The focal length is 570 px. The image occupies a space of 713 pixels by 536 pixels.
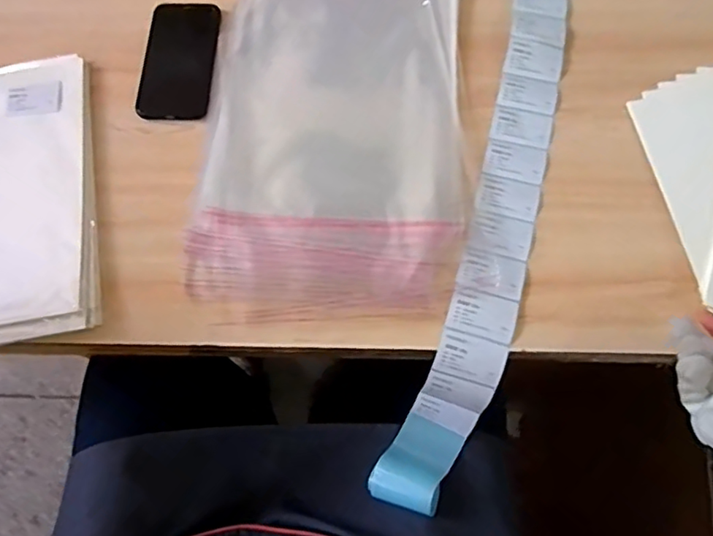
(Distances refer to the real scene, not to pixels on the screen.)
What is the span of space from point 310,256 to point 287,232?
3.4 centimetres

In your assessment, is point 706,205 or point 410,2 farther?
point 410,2

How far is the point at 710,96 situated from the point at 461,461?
440 millimetres

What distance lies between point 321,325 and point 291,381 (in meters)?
0.548

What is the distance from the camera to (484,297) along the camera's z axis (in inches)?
20.66

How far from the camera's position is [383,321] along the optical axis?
52.9cm

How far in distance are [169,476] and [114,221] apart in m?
0.256

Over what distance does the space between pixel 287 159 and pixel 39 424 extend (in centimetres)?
103.9

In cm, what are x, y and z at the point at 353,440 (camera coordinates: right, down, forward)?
(-0.3, 17.4, 57.8)

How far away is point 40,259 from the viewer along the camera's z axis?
0.510 meters

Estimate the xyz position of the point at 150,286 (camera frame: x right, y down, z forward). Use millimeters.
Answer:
(-192, 17, 524)

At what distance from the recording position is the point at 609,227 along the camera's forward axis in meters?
0.559

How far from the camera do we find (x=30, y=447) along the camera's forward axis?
1219mm

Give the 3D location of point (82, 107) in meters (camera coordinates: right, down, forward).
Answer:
(-0.288, -0.169, 0.584)

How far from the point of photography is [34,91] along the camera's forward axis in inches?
23.10

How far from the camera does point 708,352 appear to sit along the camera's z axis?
0.479m

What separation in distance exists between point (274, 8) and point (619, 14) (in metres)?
0.378

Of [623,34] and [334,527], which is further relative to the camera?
[623,34]

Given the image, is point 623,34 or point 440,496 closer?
point 440,496

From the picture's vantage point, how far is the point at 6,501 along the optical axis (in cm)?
116.8

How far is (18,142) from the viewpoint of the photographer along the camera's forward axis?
0.561 meters
